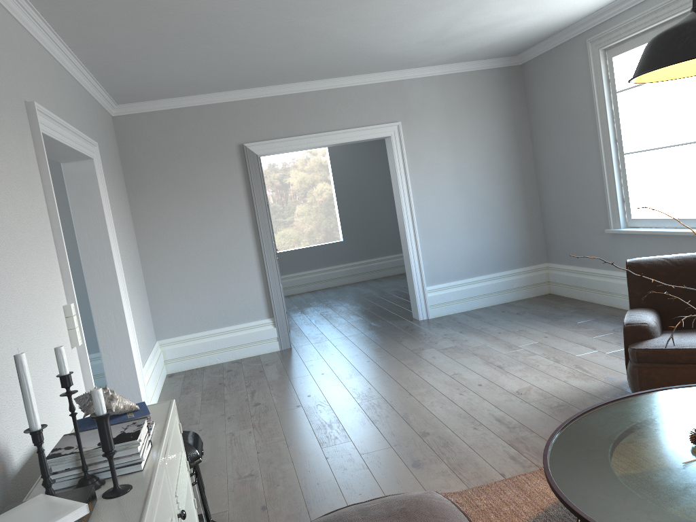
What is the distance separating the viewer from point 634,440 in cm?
206

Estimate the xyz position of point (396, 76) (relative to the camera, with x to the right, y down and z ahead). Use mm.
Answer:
(526, -1955, 6525)

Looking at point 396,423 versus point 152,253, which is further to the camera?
point 152,253

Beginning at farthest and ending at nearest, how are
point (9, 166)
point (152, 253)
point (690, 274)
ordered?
point (152, 253)
point (690, 274)
point (9, 166)

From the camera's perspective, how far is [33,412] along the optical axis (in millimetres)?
1638

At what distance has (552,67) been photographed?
6.28 metres

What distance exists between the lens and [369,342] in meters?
6.13

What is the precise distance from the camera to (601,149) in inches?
223

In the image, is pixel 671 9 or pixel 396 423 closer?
pixel 396 423

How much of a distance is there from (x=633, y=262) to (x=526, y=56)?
3654mm

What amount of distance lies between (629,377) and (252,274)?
4024 millimetres

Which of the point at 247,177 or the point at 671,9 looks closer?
the point at 671,9

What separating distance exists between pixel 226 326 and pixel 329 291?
153 inches

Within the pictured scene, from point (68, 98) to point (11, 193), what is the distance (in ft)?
5.87

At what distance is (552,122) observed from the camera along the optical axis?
21.2 ft

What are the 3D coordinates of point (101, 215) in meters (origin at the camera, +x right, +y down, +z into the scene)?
(-1.86, -0.32, 4.54)

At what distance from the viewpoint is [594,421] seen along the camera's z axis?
2.26 m

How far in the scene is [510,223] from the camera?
22.8 ft

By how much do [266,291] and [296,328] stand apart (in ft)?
3.93

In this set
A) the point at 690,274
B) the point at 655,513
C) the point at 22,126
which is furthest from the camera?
the point at 690,274

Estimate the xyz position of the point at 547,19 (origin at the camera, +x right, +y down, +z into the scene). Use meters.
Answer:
(1.76, -2.10, 5.33)

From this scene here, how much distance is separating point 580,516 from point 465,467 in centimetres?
149

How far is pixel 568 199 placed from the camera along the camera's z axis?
253 inches
